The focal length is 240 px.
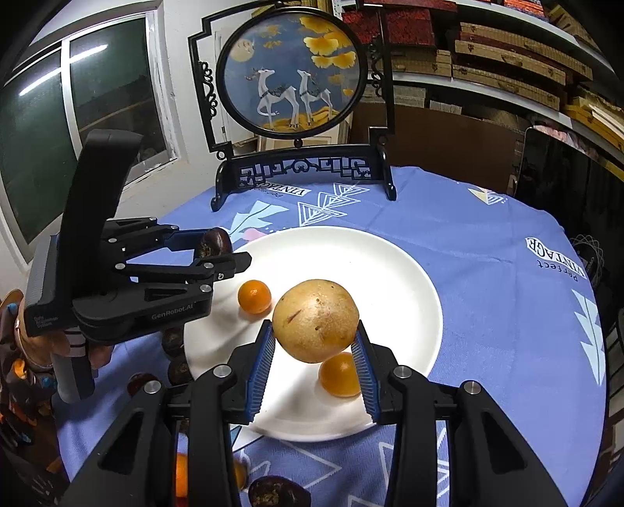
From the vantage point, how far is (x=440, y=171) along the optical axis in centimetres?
95.3

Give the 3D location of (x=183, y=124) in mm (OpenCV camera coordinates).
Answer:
(-736, -797, 1035)

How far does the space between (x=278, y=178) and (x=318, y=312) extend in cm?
47.7

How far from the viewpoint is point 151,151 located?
1052 mm

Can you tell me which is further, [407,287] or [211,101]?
[211,101]

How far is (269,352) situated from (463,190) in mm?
554

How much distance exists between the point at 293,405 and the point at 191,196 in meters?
1.43

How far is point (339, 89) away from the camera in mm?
374

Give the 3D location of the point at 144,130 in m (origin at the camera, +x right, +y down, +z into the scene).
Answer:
(-0.973, -0.775, 0.961)

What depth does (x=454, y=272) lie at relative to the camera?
0.911ft

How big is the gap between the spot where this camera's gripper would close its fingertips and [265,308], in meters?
0.13

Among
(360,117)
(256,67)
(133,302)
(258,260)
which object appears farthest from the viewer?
(360,117)

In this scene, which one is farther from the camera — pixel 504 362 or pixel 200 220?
pixel 200 220

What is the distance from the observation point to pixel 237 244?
36.9 centimetres

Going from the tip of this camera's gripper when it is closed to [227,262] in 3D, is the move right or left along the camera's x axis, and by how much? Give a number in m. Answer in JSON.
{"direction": "left", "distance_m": 0.066}

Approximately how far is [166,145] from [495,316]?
62.98 inches

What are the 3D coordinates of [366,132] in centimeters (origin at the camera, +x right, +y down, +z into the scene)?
(26.7, -68.1, 107.4)

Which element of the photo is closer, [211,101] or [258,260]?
[258,260]

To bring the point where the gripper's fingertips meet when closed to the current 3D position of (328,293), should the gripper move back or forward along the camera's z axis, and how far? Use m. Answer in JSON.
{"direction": "back", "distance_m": 0.020}

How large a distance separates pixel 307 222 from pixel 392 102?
302 millimetres

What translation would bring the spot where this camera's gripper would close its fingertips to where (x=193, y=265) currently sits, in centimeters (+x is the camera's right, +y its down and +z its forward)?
(-8.4, -3.7, 2.2)

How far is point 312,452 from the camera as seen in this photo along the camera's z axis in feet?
0.49

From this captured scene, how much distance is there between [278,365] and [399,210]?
338 millimetres

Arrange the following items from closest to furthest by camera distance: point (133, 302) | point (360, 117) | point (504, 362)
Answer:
point (133, 302), point (504, 362), point (360, 117)

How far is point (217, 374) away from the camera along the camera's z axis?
0.232ft

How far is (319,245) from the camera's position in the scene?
31.7cm

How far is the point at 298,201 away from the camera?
18.22 inches
